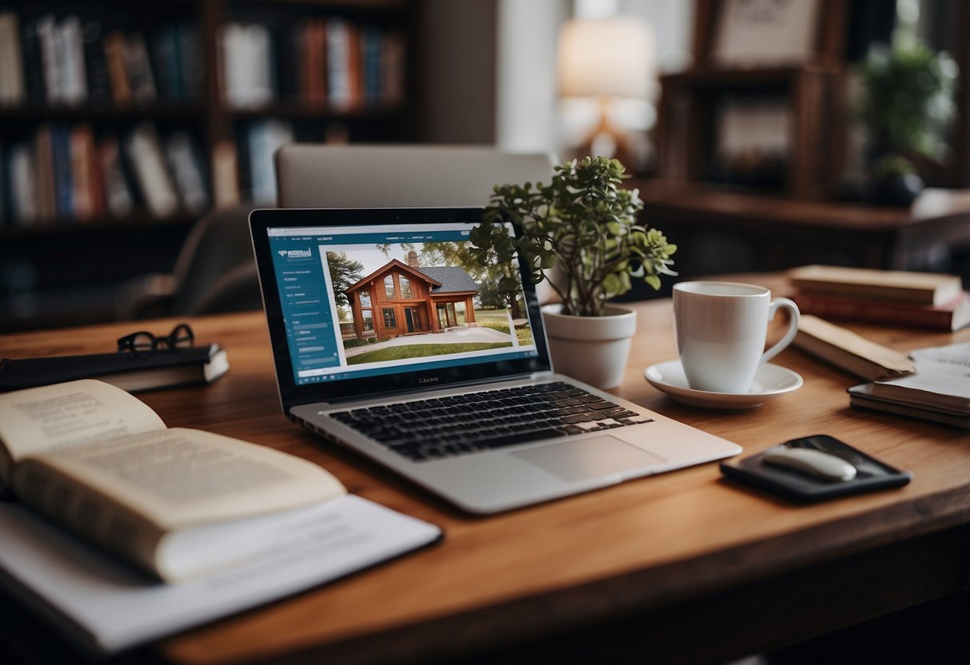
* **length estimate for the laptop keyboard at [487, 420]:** 24.3 centimeters.
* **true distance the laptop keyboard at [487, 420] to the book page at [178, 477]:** 25.7 centimeters.
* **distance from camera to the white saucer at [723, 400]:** 105.0 centimeters.
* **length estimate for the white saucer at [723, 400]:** 12.8 centimeters.
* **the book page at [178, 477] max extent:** 21.3 centimeters.
